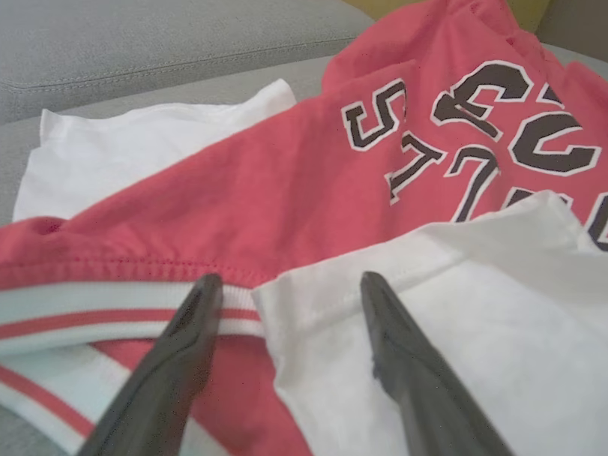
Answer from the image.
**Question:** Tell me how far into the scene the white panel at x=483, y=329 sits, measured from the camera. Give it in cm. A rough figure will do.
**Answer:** Roughly 11 cm.

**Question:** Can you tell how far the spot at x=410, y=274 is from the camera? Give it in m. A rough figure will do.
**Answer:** About 0.12 m from the camera.

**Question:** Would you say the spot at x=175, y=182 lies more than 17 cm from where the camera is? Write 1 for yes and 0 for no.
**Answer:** 0

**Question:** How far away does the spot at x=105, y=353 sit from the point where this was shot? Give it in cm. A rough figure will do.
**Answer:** The depth is 9 cm.

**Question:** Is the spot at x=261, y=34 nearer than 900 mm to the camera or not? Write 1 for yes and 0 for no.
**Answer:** 1

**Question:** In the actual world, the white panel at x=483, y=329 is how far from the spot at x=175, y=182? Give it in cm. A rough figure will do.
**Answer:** Around 11 cm, point to point.

